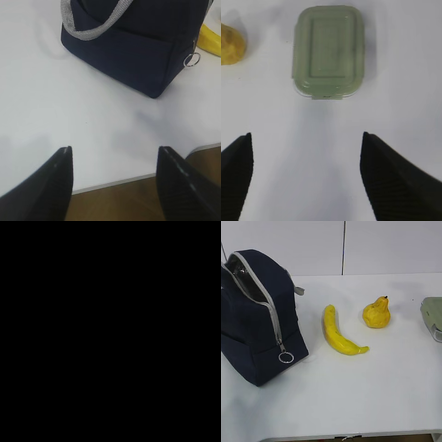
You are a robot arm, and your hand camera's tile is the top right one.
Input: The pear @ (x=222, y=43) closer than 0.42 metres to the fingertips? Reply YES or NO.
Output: YES.
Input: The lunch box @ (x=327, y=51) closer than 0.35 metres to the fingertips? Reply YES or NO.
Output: YES.
